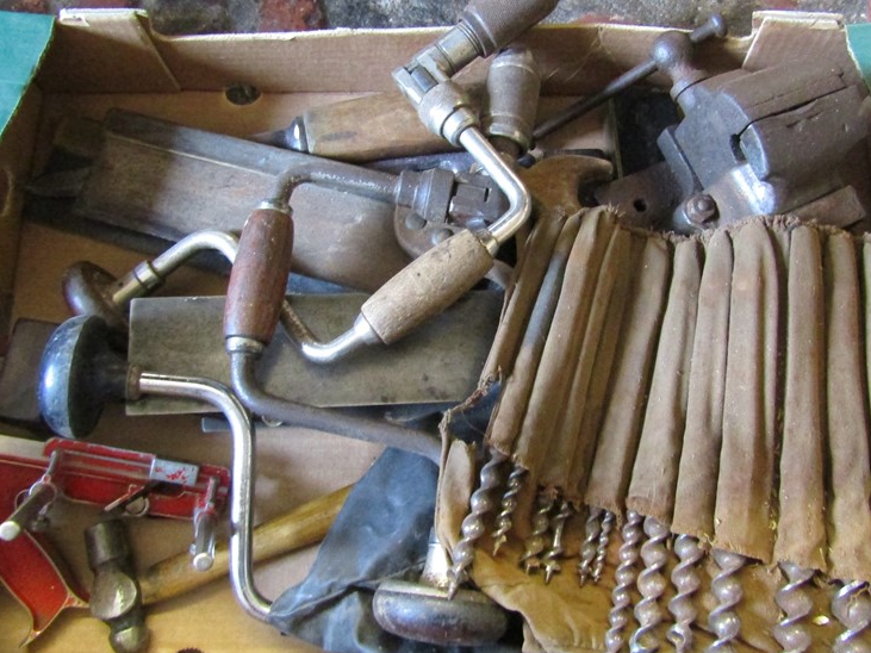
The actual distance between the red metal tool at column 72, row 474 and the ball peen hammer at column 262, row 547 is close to 0.12m.
